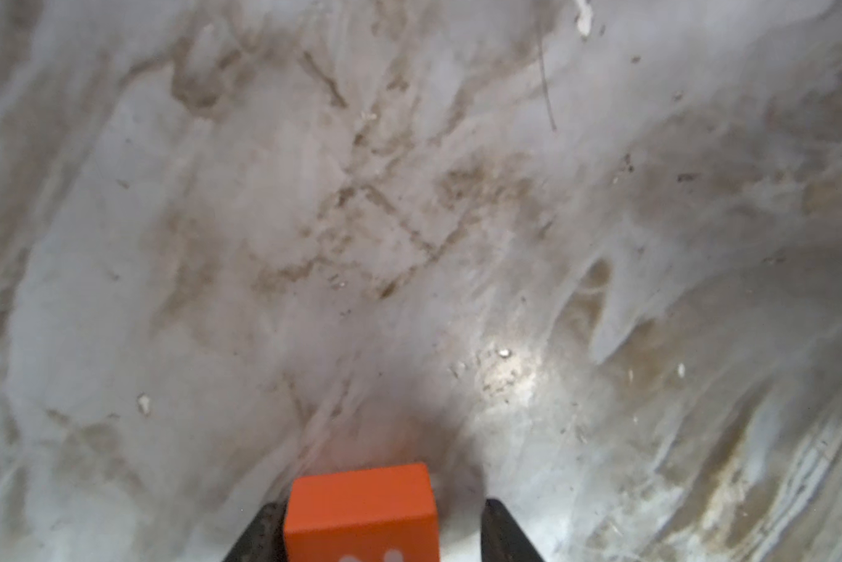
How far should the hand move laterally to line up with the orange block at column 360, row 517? Left 5 millimetres
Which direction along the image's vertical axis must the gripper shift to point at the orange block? Up
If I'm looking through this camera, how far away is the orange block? 80 millimetres
